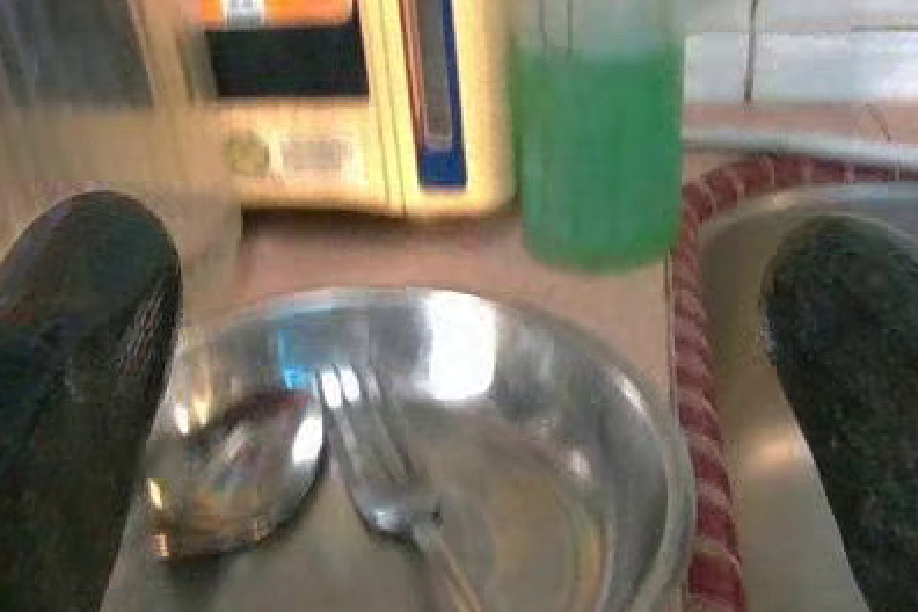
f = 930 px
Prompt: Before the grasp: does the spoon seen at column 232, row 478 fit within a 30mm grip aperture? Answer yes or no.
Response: No

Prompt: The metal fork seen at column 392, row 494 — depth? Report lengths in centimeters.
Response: Roughly 24.4cm

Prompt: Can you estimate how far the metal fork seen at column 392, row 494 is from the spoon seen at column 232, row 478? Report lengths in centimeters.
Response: Roughly 4.2cm

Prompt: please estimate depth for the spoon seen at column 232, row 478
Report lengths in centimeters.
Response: Roughly 24.2cm

